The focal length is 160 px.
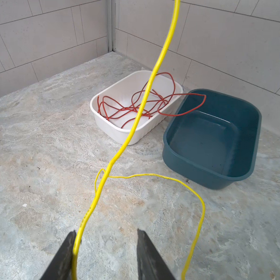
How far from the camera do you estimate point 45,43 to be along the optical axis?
0.566 metres

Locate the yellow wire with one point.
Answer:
(88, 213)

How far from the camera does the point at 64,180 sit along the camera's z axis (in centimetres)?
32.1

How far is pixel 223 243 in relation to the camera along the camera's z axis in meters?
0.299

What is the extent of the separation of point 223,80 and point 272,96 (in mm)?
120

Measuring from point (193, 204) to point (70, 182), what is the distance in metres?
0.261

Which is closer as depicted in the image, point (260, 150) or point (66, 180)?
point (66, 180)

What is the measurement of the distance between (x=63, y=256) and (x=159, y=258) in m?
0.043

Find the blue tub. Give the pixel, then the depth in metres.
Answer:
[206, 177], 0.323 metres

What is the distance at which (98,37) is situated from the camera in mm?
721

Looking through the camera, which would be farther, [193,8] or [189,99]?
[193,8]

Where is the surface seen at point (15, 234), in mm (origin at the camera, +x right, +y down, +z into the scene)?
(-229, 164, 242)

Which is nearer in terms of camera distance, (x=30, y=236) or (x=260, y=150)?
(x=30, y=236)

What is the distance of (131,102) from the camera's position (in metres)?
0.509

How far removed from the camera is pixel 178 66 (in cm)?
61.9

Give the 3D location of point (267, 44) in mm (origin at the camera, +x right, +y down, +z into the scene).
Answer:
(284, -205, 453)

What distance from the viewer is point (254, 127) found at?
0.410m

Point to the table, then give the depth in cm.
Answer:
(12,169), 31.7 cm

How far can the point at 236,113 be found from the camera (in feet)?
1.545

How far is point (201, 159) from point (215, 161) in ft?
0.103
